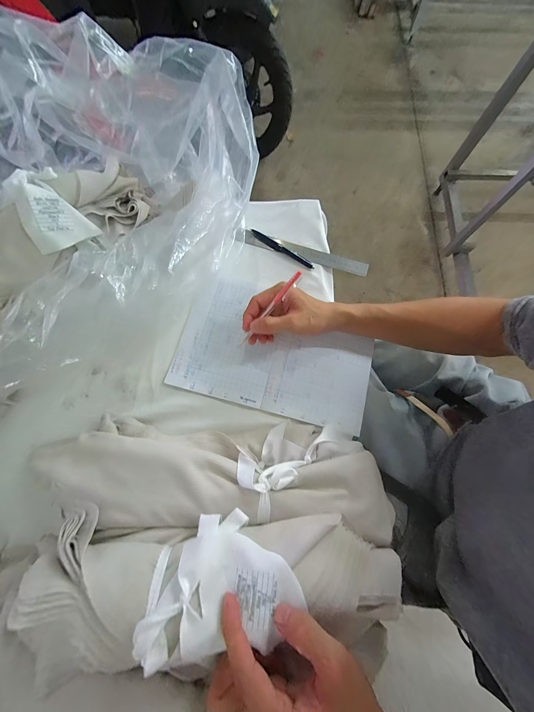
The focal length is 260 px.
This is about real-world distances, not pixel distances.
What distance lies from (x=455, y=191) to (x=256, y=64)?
3.501 feet

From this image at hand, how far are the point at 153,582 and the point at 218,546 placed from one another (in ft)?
0.202

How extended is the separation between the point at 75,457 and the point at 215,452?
0.173 metres

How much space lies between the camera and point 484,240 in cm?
122.9

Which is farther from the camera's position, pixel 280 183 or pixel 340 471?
pixel 280 183

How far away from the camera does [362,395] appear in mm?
400

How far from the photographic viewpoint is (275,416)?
1.272ft

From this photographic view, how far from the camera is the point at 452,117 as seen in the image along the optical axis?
1.475 m

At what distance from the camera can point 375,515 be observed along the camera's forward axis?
31.7 cm

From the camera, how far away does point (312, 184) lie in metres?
1.418

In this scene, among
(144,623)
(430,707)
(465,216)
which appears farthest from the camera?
(465,216)

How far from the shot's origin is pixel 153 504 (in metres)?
0.286

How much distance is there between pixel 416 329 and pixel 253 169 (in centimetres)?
32.2

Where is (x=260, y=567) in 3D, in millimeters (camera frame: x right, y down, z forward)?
(-6, 190, 232)

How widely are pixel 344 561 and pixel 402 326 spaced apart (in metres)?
0.301

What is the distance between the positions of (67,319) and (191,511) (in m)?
0.317

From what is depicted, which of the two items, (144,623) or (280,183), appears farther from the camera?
(280,183)

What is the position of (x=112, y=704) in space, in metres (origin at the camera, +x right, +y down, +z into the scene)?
(-0.128, 0.288, 0.213)

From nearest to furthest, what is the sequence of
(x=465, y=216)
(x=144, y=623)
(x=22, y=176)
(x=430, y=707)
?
(x=144, y=623), (x=22, y=176), (x=430, y=707), (x=465, y=216)

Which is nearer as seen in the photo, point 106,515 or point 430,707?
point 106,515

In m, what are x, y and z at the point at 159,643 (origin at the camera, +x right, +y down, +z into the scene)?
(-0.082, 0.218, 0.196)

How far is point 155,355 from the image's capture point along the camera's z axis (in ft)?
1.350

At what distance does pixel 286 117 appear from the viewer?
1.277 m
